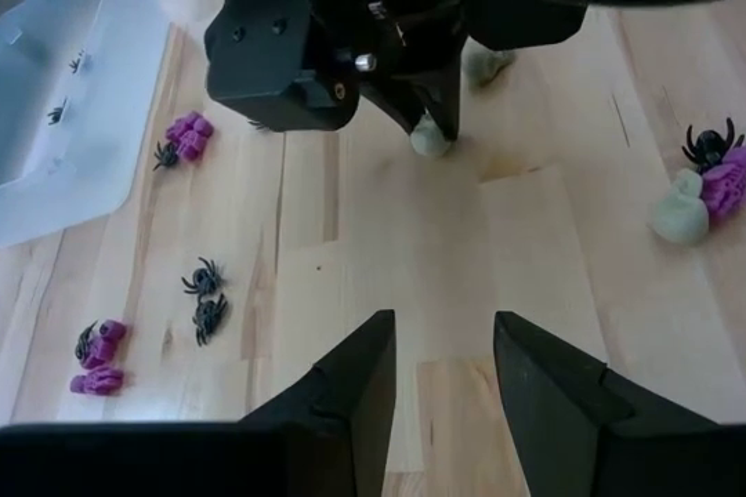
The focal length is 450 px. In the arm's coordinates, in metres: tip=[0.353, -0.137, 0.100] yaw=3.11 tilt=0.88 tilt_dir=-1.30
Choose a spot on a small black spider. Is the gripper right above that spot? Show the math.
Small black spider: pixel (206, 278)
Where the gripper would land: (511, 397)
Offset right in the image ≈ -0.188 m
Offset up in the image ≈ 0.087 m
Image right, in the arm's axes = (cos(yaw), sin(yaw)) = (cos(3.11), sin(3.11)) = (-1.000, 0.032)
Image up, in the arm's axes = (-sin(yaw), cos(yaw)) = (-0.032, -1.000)
Move = offset right · image right + offset up · image up = -0.188 · (-1.000, 0.032) + 0.087 · (-0.032, -1.000) = (0.185, -0.093) m
Target = tip + move = (0.353, -0.137) + (0.185, -0.093) = (0.538, -0.230) m
Length of the move = √(0.185² + (-0.093)²) = 0.207 m
Lined up (within 0.02 m)? 0.207 ≥ 0.02, so no
